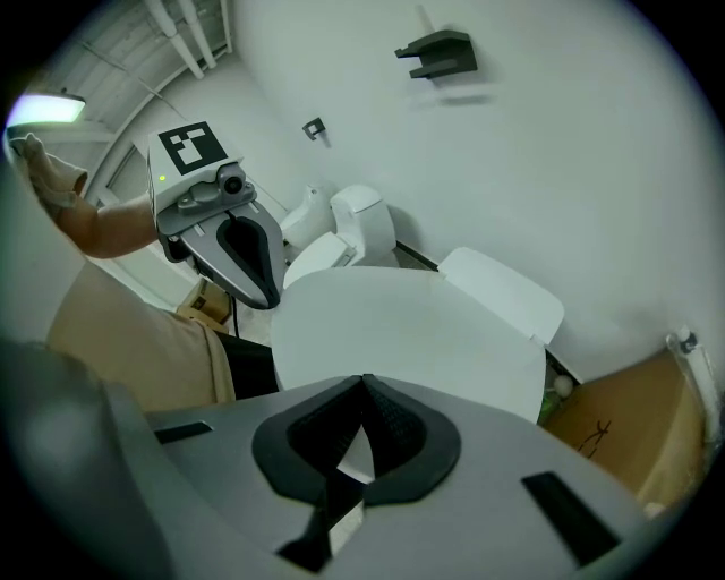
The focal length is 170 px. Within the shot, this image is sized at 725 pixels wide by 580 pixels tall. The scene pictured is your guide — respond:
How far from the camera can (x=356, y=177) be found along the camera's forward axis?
1139 mm

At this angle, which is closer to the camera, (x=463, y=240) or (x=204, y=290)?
(x=463, y=240)

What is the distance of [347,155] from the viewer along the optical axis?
100.4 cm

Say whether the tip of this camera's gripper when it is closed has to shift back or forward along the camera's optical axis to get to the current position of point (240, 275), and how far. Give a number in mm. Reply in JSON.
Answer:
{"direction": "forward", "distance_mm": 23}

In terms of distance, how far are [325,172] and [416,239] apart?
1.276m

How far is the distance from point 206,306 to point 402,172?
96.03 inches

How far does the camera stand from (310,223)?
162.0 cm

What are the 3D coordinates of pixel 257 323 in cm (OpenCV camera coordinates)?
(-109.8, 33.2, 161.2)

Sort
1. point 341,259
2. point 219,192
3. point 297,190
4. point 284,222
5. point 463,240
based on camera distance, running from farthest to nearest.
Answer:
point 297,190 > point 284,222 > point 341,259 > point 463,240 > point 219,192

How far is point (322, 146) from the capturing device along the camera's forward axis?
119.1 centimetres

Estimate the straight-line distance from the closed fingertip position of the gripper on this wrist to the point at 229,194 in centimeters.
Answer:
18.1

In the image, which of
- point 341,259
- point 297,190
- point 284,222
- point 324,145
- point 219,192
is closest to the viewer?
point 219,192

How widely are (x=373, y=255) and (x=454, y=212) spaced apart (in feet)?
1.515

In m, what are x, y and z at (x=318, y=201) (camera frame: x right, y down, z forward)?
(-0.433, -0.874, 1.529)

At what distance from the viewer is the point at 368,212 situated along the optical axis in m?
0.769

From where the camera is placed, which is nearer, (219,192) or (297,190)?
(219,192)

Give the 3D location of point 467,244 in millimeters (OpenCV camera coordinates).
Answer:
(459, -210, 685)

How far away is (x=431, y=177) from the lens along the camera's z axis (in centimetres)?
59.9

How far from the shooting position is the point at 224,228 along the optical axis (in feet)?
0.423

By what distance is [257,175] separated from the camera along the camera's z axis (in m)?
1.689

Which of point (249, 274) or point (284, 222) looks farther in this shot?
point (284, 222)

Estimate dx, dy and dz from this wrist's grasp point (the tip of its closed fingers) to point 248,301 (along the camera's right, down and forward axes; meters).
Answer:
(-0.091, -0.044, 0.025)

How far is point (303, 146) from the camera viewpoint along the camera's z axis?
1.520 m

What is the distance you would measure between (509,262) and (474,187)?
304 mm

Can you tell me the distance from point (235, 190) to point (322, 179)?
7.007 ft

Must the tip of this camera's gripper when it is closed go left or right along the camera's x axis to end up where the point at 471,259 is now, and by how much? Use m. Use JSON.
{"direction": "right", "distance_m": 0.359}

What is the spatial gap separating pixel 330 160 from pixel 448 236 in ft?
4.007
